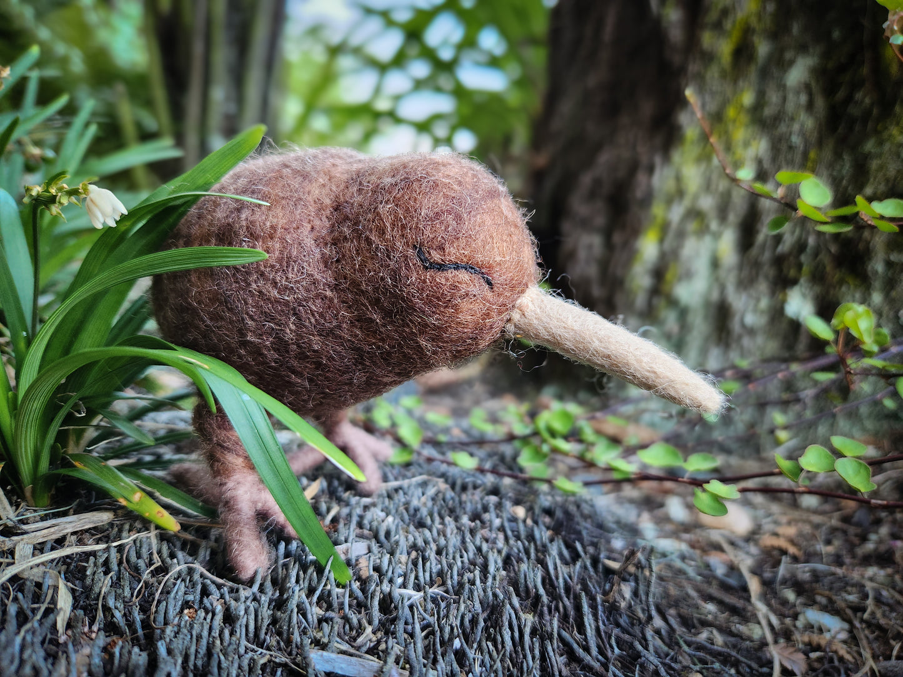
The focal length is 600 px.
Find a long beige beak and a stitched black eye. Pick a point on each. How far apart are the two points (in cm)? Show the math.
Long beige beak: pixel (610, 350), depth: about 15.2 cm
Stitched black eye: pixel (450, 266), depth: about 15.2 cm
Offset across the image: about 4.6 cm
Depth offset = 15.2 - 15.2 = 0.0 cm
Distance = sqrt(offset across the image^2 + depth offset^2) = sqrt(4.6^2 + 0.0^2) = 4.6 cm
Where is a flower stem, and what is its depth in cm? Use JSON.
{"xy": [37, 268], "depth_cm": 16.2}
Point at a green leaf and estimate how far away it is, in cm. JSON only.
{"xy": [127, 275], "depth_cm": 15.1}
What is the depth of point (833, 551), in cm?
20.4
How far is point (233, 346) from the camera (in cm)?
16.4
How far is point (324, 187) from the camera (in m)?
0.168
